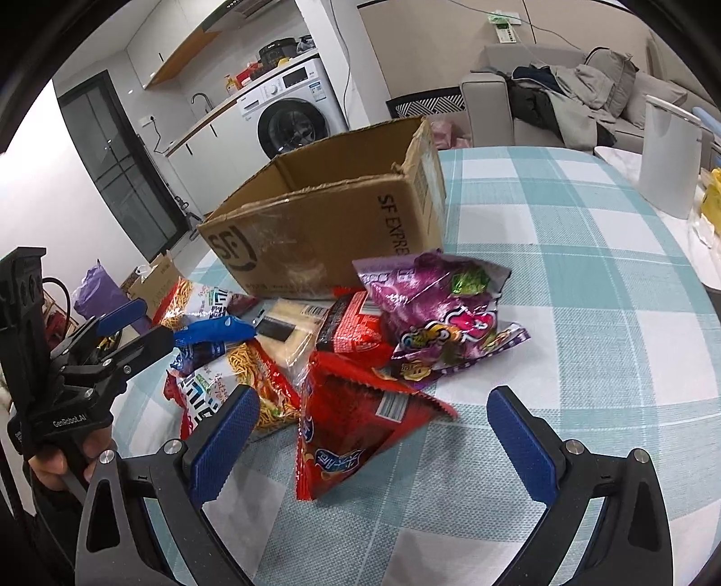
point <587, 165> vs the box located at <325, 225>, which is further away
point <587, 165>
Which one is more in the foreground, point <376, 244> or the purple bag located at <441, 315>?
the purple bag located at <441, 315>
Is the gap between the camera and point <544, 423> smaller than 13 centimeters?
yes
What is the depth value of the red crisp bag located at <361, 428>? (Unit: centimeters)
roughly 12.1 centimeters
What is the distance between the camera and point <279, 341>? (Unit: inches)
roughly 8.2 inches
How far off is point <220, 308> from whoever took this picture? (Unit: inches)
roughly 8.5 inches
